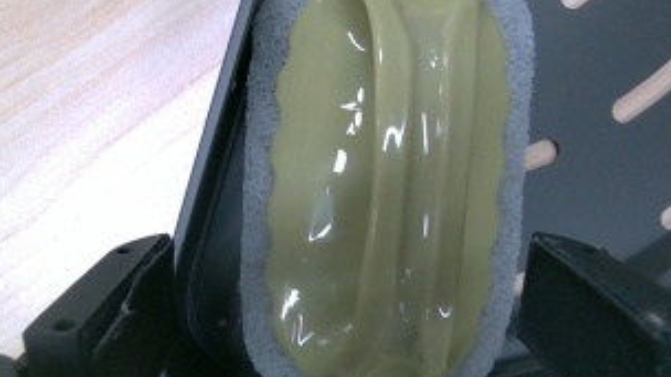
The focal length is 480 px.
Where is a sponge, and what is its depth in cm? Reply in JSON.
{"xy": [338, 358], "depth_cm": 12.0}
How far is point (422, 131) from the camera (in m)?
0.114
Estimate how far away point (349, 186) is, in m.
0.118
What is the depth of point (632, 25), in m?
0.153
